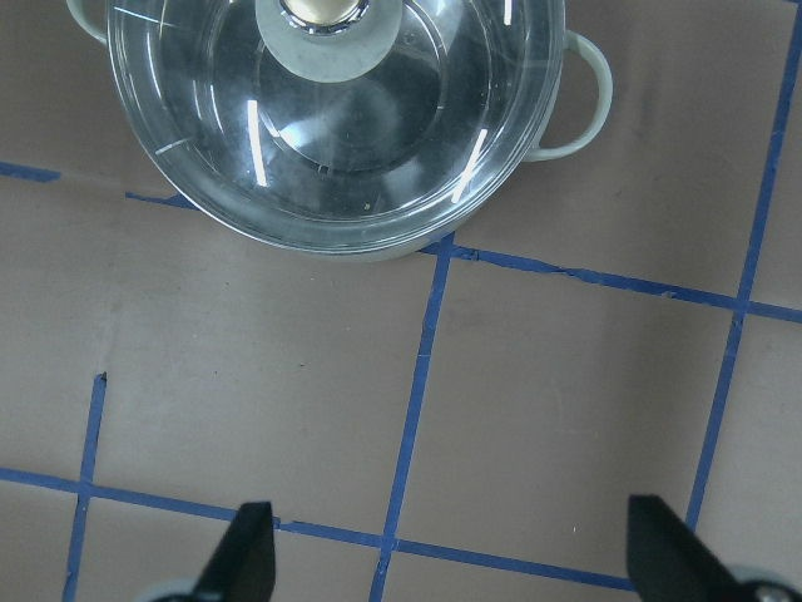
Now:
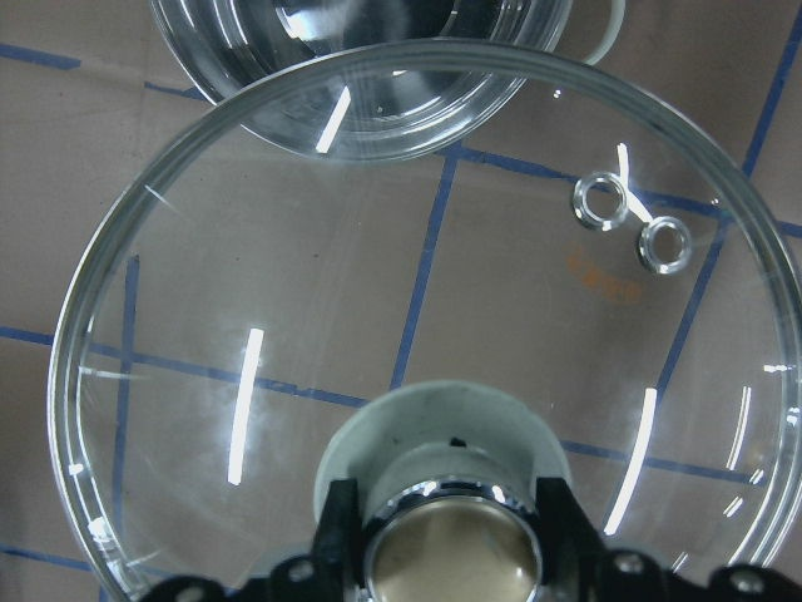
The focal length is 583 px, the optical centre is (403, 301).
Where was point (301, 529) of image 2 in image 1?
out of view
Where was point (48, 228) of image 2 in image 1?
[11, 346]
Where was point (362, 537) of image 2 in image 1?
moved
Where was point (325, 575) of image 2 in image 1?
on the gripper
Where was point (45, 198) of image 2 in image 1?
[11, 314]
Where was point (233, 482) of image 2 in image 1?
out of view
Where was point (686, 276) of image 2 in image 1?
[705, 373]
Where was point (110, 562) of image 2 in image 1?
out of view
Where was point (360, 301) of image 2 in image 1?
[350, 415]
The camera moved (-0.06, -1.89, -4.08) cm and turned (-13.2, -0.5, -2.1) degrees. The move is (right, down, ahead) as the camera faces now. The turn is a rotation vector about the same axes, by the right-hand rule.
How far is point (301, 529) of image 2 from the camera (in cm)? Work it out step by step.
Match in image 1: out of view, so can't triangulate
Depth ≈ 49.1 cm
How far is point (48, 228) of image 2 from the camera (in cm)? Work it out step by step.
Match in image 1: (11, 346)
Lens distortion: small
Without the rotation = (11, 346) rotated by (13.2, 0.5, 2.1) degrees = (15, 197)
Shift in x = 15 - 48 = -33 px
Pixels from centre = 15 - 403 = -388 px
Depth = (focal length × move right - pixels from centre × move ahead) / shift = (583 × (-0.06) - (-388) × (-4.08)) / (-33) = (-34.98 - 1583.04) / (-33) = -1618.02 / (-33) = 49.0 cm
